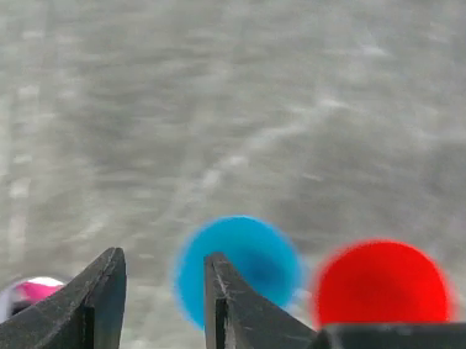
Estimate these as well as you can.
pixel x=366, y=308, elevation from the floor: 140 mm
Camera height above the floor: 491 mm
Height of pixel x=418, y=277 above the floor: 145 mm
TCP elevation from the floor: 347 mm
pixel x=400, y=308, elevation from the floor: 140 mm
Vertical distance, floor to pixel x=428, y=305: 147 mm
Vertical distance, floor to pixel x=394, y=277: 139 mm
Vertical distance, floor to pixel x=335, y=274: 153 mm
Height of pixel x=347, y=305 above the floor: 142 mm
